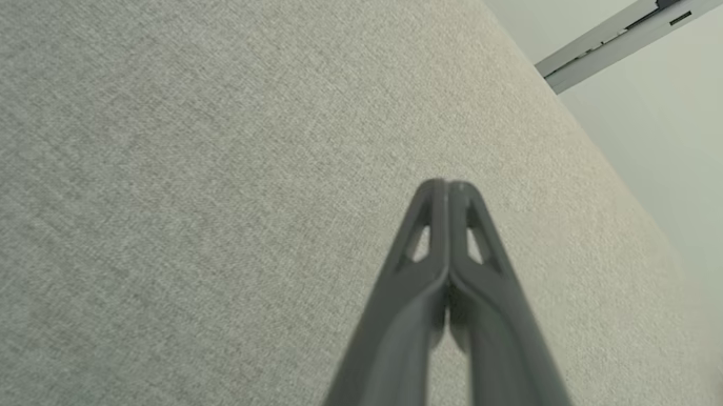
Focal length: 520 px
Measured from the camera, the closer of the spot at [716, 47] and the spot at [428, 67] is the spot at [428, 67].
The spot at [711, 44] sits 29.6 inches from the camera.
The spot at [116, 288] is at a depth of 6.8 inches.
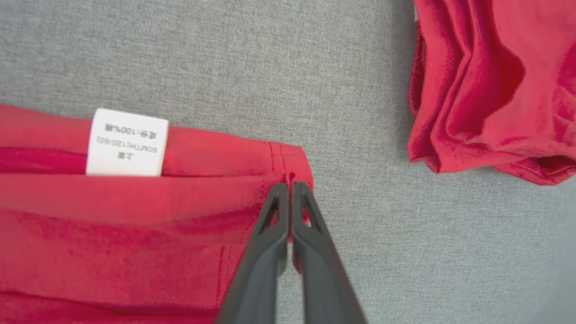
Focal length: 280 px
Measured from the camera, the closer of the spot at [317, 26] and the spot at [480, 216] is the spot at [317, 26].
The spot at [342, 199] sits 7.2 inches from the camera.
The spot at [175, 88] is at a depth of 5.7 inches.
